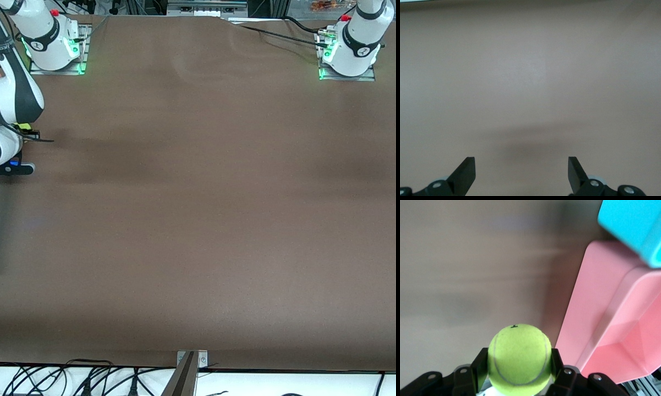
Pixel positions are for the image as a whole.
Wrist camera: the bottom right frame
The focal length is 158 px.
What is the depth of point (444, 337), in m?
0.26
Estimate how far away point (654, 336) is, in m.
0.36
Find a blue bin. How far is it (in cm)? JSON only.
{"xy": [632, 224], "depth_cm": 14.2}
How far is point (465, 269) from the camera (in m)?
0.19
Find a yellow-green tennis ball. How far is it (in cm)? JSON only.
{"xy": [519, 357], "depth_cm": 12.1}
